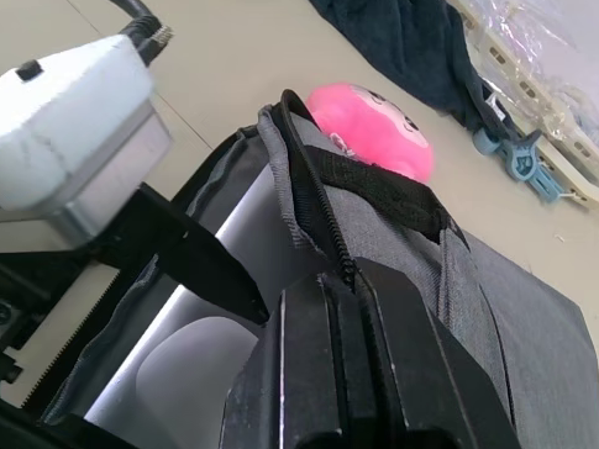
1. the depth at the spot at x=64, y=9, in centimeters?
Close to 31.4 centimeters.
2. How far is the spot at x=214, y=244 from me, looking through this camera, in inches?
The camera is 6.9 inches from the spot at x=214, y=244.
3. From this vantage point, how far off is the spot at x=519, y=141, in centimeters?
Depth: 47.3 centimeters.
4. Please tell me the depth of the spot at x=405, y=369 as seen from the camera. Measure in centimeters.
6.2 centimeters from the camera.
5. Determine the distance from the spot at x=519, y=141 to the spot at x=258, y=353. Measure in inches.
~18.5 inches
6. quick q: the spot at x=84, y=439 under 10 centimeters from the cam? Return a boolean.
false
